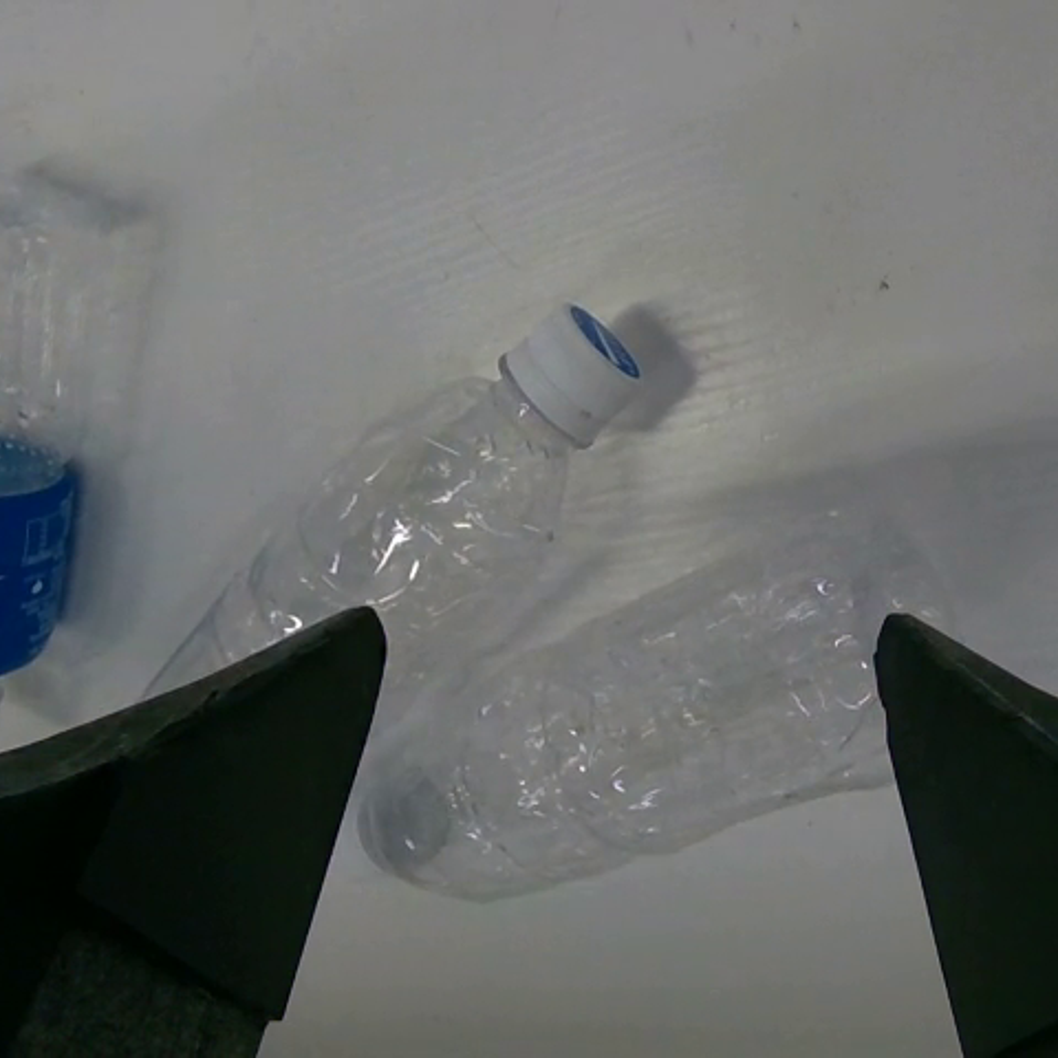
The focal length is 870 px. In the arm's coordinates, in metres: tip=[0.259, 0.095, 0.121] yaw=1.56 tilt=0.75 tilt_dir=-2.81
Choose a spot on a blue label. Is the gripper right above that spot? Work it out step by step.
Blue label: pixel (1, 545)
Where the gripper would land: (753, 528)
Offset right in the image ≈ -0.231 m
Offset up in the image ≈ -0.009 m
Image right, in the arm's axes = (cos(yaw), sin(yaw)) = (cos(1.56), sin(1.56)) = (0.011, 1.000)
Image up, in the arm's axes = (-sin(yaw), cos(yaw)) = (-1.000, 0.011)
Move = offset right * image right + offset up * image up = -0.231 * (0.011, 1.000) + (-0.009) * (-1.000, 0.011) = (0.006, -0.231) m
New position = tip + move = (0.259, 0.095) + (0.006, -0.231) = (0.265, -0.136) m
Distance to move = sqrt(0.006^2 + (-0.231)^2) = 0.231 m
Lined up (within 0.02 m)? 0.231 >= 0.02, so no
